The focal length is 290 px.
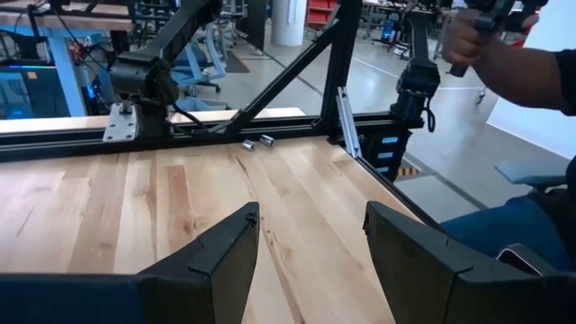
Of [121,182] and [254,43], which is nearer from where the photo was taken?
[121,182]

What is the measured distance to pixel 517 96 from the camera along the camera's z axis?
0.530 m

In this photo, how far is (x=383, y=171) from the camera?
2.514 ft

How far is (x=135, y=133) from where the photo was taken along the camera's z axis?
0.529 m

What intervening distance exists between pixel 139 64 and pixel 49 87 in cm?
188.5

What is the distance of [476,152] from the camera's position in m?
2.435

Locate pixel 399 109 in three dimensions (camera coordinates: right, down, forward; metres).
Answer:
(0.280, -0.141, 0.745)

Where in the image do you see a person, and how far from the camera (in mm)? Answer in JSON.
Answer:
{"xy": [517, 67], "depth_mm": 499}

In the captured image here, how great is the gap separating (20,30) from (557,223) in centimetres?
231.0

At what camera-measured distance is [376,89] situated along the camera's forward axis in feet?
11.201

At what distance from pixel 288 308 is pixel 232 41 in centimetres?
556.8

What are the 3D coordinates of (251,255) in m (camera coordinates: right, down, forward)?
(-0.012, 0.028, 0.090)

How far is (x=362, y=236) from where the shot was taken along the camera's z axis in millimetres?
392

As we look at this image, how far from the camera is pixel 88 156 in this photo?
1.616 ft

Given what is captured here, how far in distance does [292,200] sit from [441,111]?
3412mm

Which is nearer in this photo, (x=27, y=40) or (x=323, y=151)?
(x=323, y=151)

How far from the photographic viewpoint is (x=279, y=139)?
0.620m
